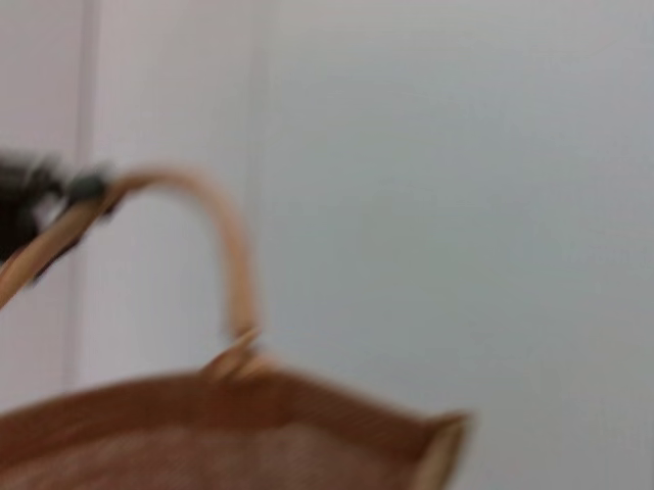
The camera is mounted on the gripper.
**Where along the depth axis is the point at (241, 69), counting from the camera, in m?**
0.541 meters.

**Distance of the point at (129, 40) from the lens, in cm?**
63.2 centimeters.

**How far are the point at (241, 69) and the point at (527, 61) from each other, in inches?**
9.8 inches.

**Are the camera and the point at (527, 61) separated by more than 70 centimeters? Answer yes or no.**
No.

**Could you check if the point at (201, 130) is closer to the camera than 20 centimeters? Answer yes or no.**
No.

